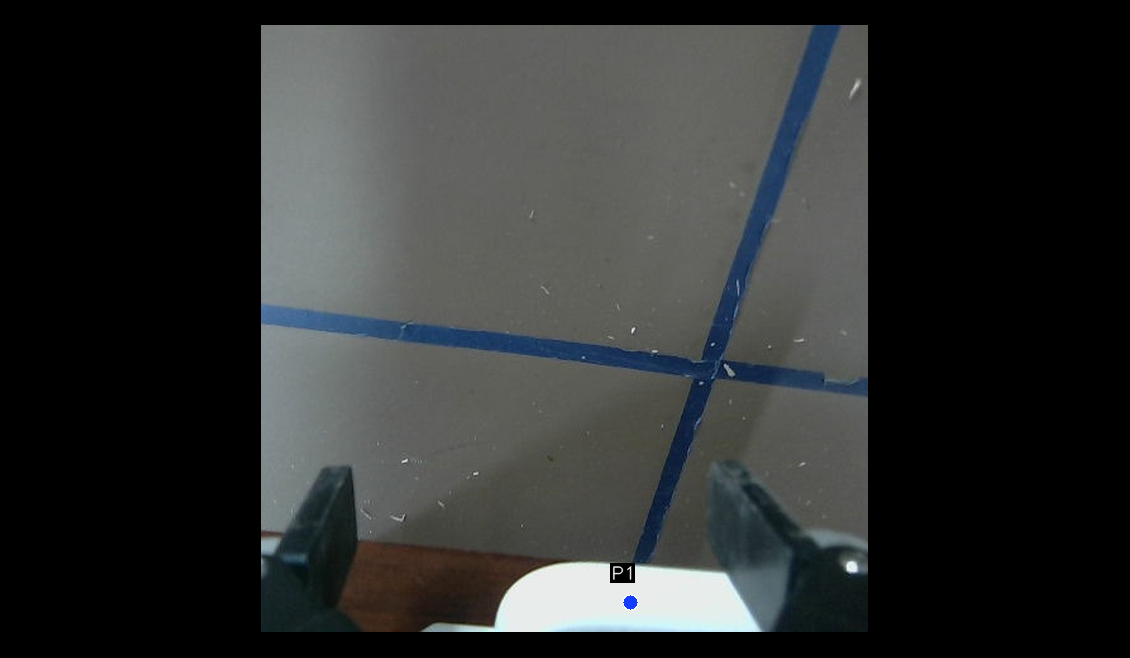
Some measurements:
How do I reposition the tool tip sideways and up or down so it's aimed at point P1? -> 3.4 centimetres right, then 5.5 centimetres down
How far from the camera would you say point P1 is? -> About 18.9 centimetres
